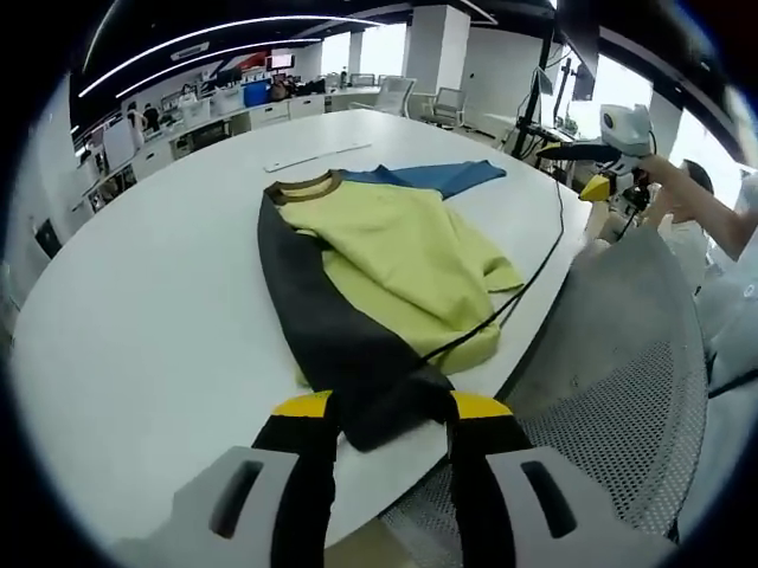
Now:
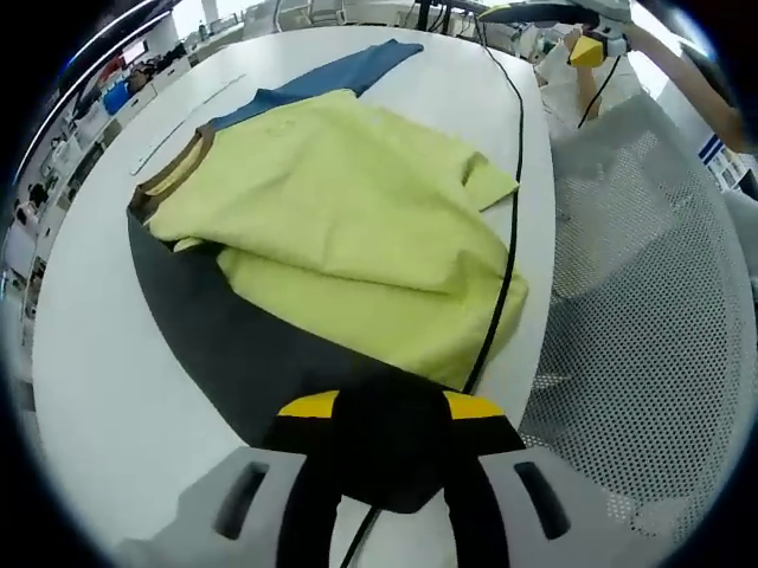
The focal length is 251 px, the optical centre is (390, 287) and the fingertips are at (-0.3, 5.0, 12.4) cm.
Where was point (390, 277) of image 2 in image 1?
[418, 301]
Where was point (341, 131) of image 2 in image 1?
[423, 217]
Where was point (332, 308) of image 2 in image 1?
[378, 304]
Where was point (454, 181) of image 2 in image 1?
[479, 269]
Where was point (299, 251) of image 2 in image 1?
[373, 269]
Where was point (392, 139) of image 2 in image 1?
[452, 233]
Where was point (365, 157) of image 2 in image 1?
[431, 238]
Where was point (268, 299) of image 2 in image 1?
[344, 286]
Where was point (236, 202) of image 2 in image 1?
[345, 228]
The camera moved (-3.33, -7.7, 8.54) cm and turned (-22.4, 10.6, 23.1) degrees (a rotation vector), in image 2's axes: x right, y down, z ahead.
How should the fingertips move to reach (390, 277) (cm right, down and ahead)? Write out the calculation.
In image 1: (418, 301)
Lens distortion: small
Corrected for the turn = (418, 301) rotated by (22.4, -10.6, -23.1) degrees = (355, 199)
Parallax in y = 199 - 277 = -78 px
Pixels from centre = 199 - 287 = -88 px
Depth = (focal length × move down - pixels from centre × move ahead) / parallax = (251 × (-7.7) - (-88) × 8.54) / (-78) = (-1932.7 - (-751.52)) / (-78) = -1181.18 / (-78) = 15.1 cm
Right of the camera = (x - centre x) × depth / focal length = (390 - 390) × 15.1 / 251 = 0.0 cm
Down from the camera = (y - centre y) × depth / focal length = (277 - 287) × 15.1 / 251 = -0.6 cm
From the fingertips = (right, down, depth) - fingertips = (0.0, -0.6, 15.1) - (-0.3, 5.0, 12.4) = (0.3, -5.6, 2.7) cm
Between the fingers? no
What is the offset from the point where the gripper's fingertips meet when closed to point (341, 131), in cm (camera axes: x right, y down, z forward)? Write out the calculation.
In image 1: (423, 217)
Lens distortion: too large to triangulate
Estimated depth ≈ 19.8 cm
Right of the camera ≈ -4.6 cm
Down from the camera ≈ -14.5 cm
From the fingertips = (right, down, depth) - fingertips = (-4.6, -14.5, 19.8) - (-0.3, 5.0, 12.4) = (-4.3, -19.5, 7.4) cm
Between the fingers? no
